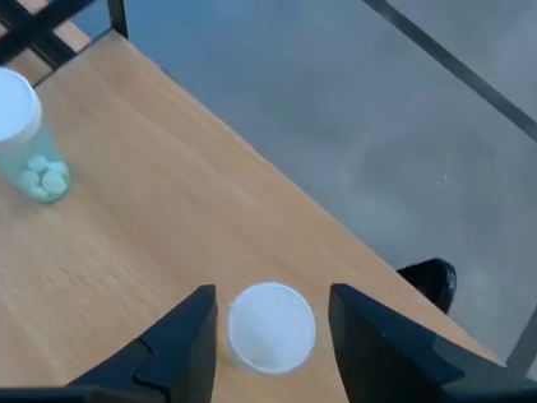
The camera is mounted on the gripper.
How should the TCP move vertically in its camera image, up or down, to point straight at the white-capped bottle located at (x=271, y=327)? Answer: Needs to go down.
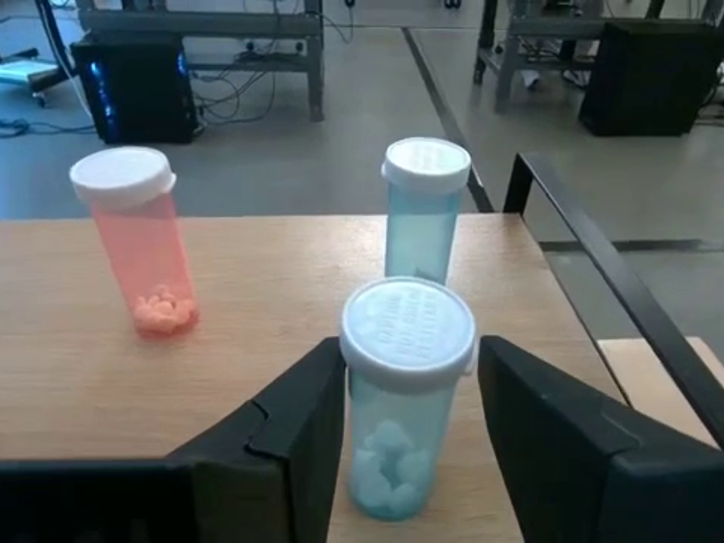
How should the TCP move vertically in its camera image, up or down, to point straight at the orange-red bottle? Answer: Needs to go up.
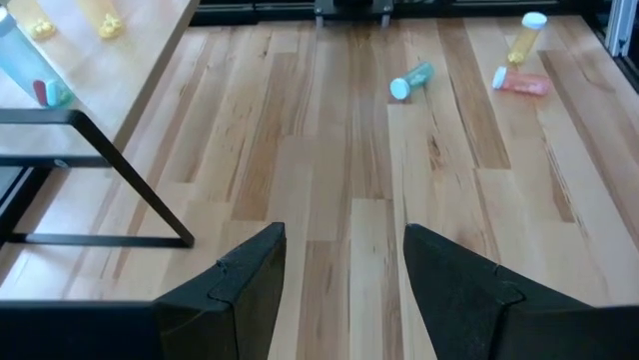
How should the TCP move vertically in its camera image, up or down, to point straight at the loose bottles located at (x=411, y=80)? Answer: Needs to go up.
